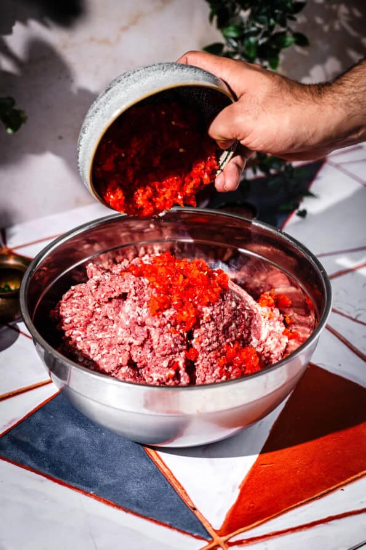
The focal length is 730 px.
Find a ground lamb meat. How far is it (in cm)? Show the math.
Pixel: (163, 335)
Edges: (52, 313), (286, 343)
Apparent size = √((286 − 52)² + (343 − 313)²) = 236 px
True size ≈ 22.3 cm
Depth = focal length × true size / apparent size = 730 × 22.3 / 236 = 69.0 cm
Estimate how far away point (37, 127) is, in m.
1.001
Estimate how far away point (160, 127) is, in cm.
66.6
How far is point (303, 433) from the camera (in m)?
0.696
